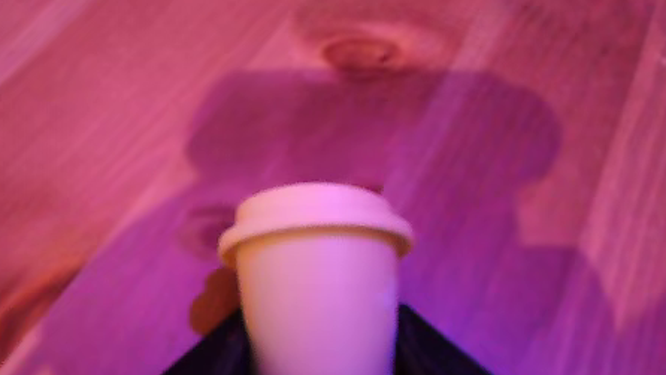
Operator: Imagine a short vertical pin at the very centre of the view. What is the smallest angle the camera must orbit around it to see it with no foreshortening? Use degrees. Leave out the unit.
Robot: 56
